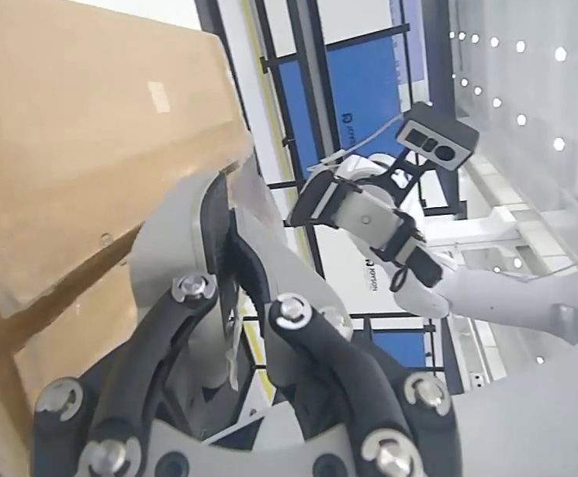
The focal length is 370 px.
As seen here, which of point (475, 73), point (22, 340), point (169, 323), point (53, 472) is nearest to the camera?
point (53, 472)

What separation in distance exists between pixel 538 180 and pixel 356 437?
6.121m

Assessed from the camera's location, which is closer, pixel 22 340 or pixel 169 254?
pixel 169 254

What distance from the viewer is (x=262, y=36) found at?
2.868 metres

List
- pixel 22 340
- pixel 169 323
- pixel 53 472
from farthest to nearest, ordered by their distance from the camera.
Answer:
1. pixel 22 340
2. pixel 169 323
3. pixel 53 472

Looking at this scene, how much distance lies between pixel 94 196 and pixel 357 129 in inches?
121.81

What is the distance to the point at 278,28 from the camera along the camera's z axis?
9.265ft

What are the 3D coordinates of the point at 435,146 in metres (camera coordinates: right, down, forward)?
(0.136, -0.085, 0.351)

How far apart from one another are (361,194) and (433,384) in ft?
0.962

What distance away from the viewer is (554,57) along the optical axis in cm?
459.1

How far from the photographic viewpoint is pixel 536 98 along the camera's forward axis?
5019 mm

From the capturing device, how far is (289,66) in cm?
291.8

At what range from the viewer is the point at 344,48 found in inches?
109.04

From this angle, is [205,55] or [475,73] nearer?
[205,55]

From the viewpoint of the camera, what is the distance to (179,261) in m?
0.104

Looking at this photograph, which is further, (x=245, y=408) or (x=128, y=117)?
(x=245, y=408)

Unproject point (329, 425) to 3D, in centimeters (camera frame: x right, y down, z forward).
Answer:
(0.8, 3.8, 7.9)

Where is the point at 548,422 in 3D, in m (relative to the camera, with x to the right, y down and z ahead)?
(0.270, 0.191, 0.409)

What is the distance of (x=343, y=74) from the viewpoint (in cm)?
286.2

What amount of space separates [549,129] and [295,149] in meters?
3.761

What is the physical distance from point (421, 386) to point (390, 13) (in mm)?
3150

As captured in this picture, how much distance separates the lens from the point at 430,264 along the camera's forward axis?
32.3 cm

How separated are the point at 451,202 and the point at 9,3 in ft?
3.621
